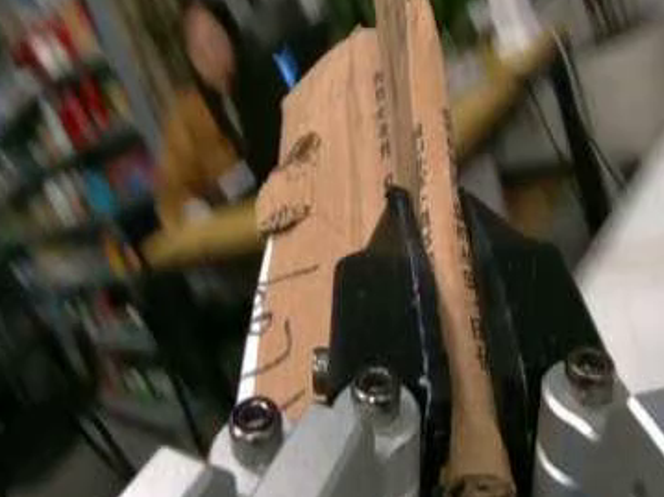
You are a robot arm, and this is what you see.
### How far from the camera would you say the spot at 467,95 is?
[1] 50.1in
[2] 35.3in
[1]

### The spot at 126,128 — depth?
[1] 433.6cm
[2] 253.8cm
[2]

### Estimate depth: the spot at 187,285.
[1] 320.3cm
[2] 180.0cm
[2]

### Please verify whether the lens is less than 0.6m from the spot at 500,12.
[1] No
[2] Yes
[1]

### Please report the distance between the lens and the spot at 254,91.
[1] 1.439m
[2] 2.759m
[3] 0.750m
[1]

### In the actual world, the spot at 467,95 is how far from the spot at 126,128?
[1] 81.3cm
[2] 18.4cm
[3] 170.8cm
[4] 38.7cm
[3]

